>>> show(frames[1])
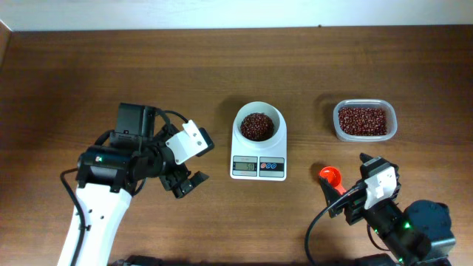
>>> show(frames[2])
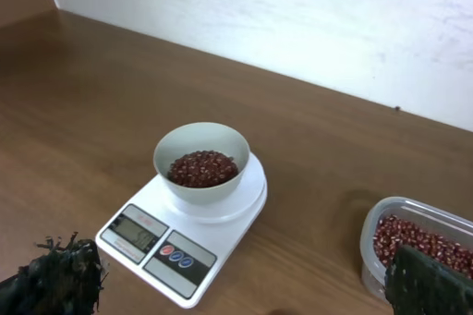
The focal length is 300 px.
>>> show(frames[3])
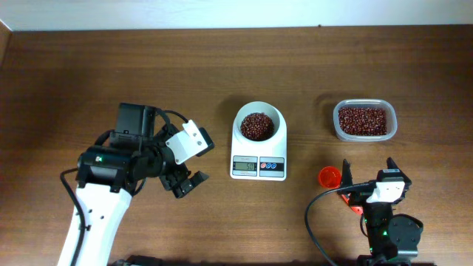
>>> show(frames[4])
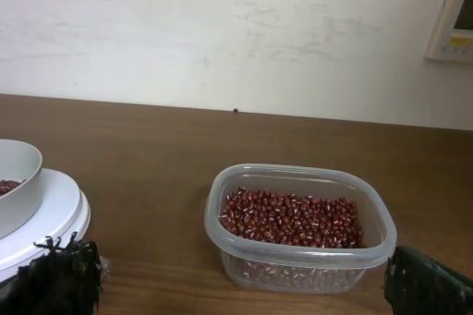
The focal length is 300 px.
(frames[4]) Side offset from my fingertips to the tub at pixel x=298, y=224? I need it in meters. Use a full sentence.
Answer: The TCP must translate sideways to align with the tub at pixel x=298, y=224, by 0.05 m right.
